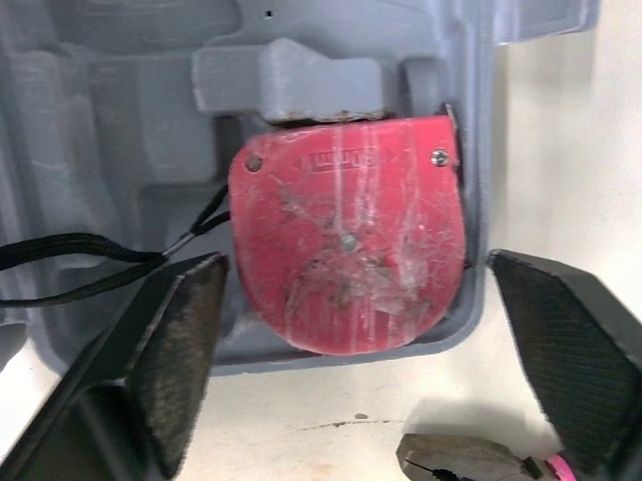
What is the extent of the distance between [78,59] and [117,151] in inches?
0.89

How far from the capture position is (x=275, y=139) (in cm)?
9.3

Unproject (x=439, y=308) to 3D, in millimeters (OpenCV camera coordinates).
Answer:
(30, 18, 101)

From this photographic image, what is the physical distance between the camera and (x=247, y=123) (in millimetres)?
102

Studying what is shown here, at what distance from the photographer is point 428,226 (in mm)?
94

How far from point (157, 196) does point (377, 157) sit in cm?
5.8

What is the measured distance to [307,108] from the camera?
95mm

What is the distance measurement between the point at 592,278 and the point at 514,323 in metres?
0.021

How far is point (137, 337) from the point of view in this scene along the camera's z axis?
0.200ft

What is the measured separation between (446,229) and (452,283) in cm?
1.4

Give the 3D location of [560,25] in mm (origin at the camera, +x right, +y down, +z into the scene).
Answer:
(55, -48, 90)

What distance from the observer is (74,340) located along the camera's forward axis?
0.338ft

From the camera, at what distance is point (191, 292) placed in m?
0.080

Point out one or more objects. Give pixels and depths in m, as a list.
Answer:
- tape measure (350, 246): 0.092 m
- black strap (91, 251): 0.097 m

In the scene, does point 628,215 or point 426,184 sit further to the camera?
point 628,215

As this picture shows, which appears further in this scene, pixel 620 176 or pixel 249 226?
pixel 620 176

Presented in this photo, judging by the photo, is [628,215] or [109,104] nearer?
[109,104]

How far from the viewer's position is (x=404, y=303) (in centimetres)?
9.9
